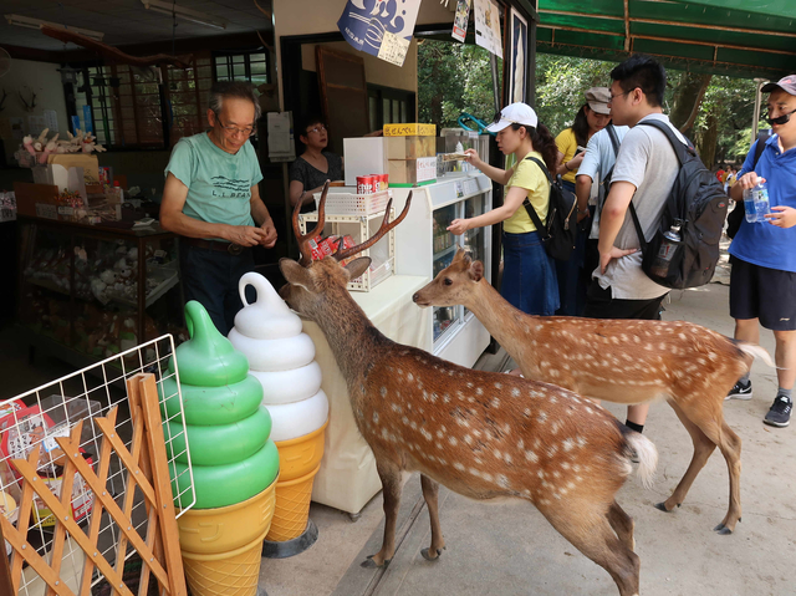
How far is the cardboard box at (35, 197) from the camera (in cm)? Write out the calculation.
Edges: (15, 199), (58, 199)
Real size ≈ 33.8 cm
Size in the image = 58 − 15 = 43 px
Focal length ≈ 560 px
Distance = focal length × real size ÷ size in the image = 560 × 33.8 ÷ 43 = 440.2 cm
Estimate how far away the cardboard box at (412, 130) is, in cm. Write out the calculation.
Edges: (382, 129), (436, 129)
Real size ≈ 31.6 cm
Size in the image = 436 − 382 = 54 px
Distance = focal length × real size ÷ size in the image = 560 × 31.6 ÷ 54 = 327.7 cm
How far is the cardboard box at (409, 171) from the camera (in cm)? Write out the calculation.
Edges: (388, 173), (436, 170)
Real size ≈ 29.0 cm
Size in the image = √((436 − 388)² + (173 − 170)²) = 48 px
Distance = focal length × real size ÷ size in the image = 560 × 29.0 ÷ 48 = 338.3 cm
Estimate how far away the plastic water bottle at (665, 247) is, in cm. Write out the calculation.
Edges: (678, 218), (658, 276)
Real size ≈ 31.1 cm
Size in the image = √((678 − 658)² + (276 − 218)²) = 61 px
Distance = focal length × real size ÷ size in the image = 560 × 31.1 ÷ 61 = 285.5 cm
